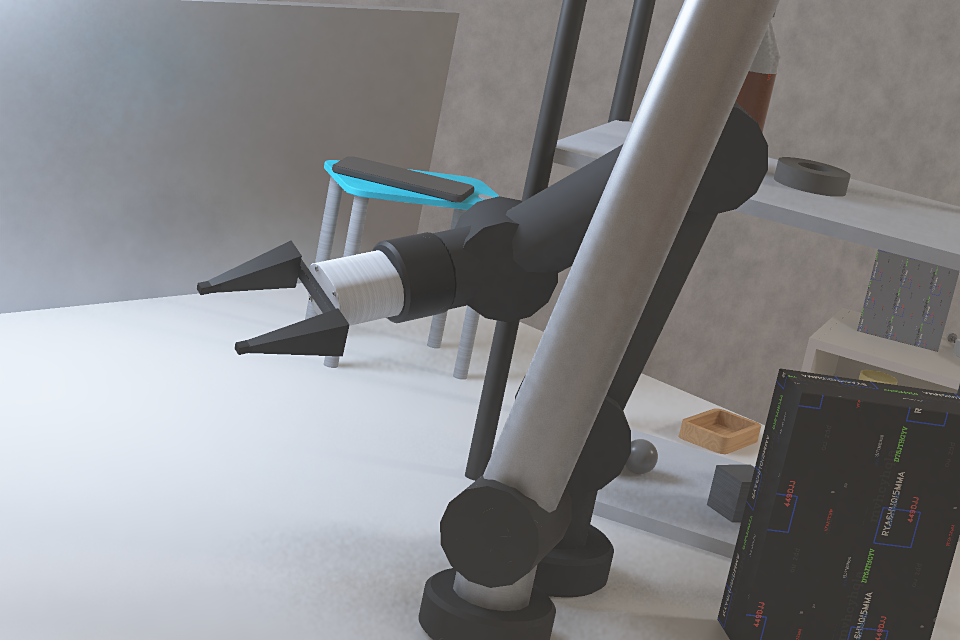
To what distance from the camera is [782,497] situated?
5.409ft

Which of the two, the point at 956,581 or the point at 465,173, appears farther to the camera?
the point at 465,173

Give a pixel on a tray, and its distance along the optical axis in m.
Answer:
(719,431), 2.248 m

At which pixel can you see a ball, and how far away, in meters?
(642, 457), 2.003 meters

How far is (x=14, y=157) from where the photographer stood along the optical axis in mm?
2105

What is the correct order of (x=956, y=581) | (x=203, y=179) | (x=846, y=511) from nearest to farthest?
(x=846, y=511)
(x=956, y=581)
(x=203, y=179)

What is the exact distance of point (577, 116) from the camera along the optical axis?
4475mm

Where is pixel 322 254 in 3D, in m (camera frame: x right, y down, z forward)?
(-0.176, -0.073, 2.272)

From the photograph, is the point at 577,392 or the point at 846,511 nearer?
the point at 577,392

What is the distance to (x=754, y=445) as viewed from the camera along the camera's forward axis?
7.329 feet

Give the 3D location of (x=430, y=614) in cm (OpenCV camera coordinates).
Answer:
(-3.9, 23.0, 158.8)

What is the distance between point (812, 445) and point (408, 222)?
1.072 meters

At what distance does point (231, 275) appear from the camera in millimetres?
1726

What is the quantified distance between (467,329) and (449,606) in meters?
0.697

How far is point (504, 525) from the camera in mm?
1549

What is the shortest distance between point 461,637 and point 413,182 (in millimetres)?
737

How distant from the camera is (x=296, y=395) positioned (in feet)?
6.865

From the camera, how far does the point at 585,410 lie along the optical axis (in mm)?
1537

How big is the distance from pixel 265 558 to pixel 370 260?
0.272 m
